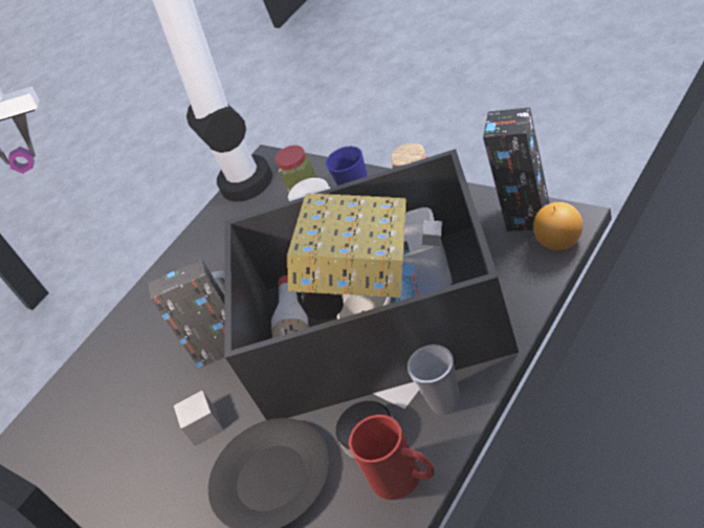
The point at (258, 378) is at a depth of 1.3 m.
The camera sees the box at pixel (348, 245) at a depth of 1.2 m.
The actual distance between the nut at pixel (18, 166) and the mug at pixel (392, 468) is close to 0.9 m.
The mug at pixel (392, 468) has a depth from the camera of 1.1 m.
